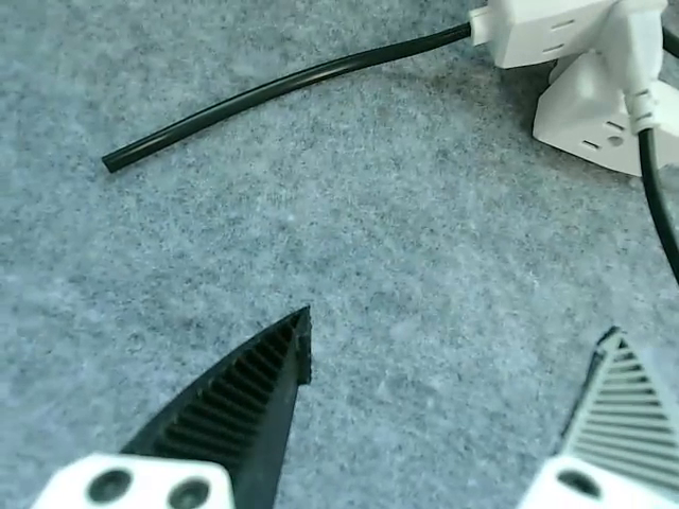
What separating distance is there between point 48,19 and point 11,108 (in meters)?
0.032

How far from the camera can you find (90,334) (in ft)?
0.441

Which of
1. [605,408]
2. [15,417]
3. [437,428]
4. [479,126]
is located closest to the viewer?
[605,408]

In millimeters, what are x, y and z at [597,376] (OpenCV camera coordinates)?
(51, 24, 95)

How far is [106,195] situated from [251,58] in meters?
0.066

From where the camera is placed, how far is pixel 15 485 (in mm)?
123

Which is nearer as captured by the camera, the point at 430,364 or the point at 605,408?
the point at 605,408

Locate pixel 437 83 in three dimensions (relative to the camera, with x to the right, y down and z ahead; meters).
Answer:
(0.036, -0.063, 0.176)

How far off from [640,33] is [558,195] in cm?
5.7

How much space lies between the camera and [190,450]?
0.080m

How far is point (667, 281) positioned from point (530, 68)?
0.312 feet

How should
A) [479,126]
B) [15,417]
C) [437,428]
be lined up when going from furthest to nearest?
[479,126], [437,428], [15,417]

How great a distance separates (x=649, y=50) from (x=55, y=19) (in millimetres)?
181

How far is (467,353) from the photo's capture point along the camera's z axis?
0.156 metres

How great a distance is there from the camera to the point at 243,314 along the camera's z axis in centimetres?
14.4

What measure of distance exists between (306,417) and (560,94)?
0.134 metres

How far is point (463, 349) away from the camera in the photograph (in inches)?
6.14

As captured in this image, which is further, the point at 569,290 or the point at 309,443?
the point at 569,290

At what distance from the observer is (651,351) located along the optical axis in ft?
0.557

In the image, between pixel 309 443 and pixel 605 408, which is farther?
pixel 309 443

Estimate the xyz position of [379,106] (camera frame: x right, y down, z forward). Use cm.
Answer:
(1.4, -5.2, 16.9)

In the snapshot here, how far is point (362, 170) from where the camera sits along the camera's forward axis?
162 millimetres

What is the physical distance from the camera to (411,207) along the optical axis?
163 mm
